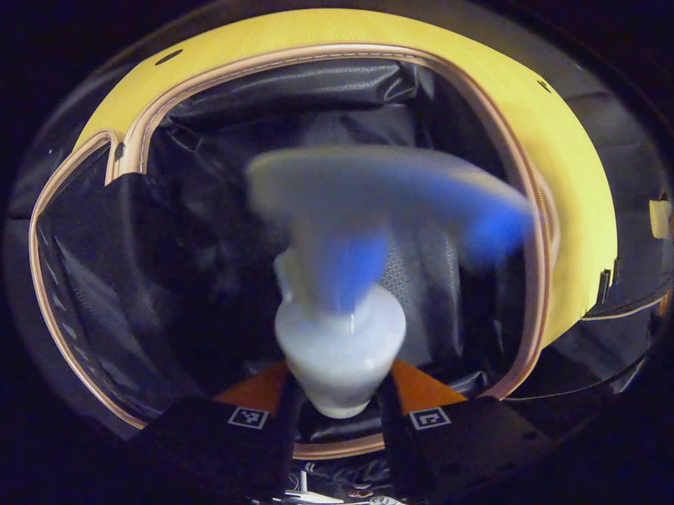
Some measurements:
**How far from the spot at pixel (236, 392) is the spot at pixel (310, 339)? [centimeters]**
5.5 cm

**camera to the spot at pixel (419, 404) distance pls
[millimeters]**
68 mm

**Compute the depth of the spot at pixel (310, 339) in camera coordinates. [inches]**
2.9 in

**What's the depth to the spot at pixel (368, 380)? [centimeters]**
7.4 cm

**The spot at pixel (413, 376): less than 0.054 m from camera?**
no

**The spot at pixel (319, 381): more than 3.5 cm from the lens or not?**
yes

